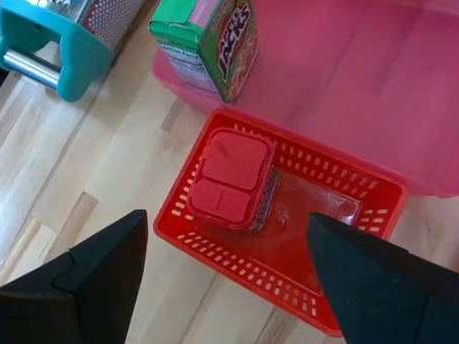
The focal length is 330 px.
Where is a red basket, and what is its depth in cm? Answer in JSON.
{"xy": [261, 259], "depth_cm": 28.1}
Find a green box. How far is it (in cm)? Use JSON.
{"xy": [202, 22], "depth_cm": 21.0}
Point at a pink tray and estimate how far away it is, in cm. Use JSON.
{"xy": [384, 74], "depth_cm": 29.1}
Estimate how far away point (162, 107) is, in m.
0.342
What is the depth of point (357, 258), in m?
0.078
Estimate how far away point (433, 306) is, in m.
0.057
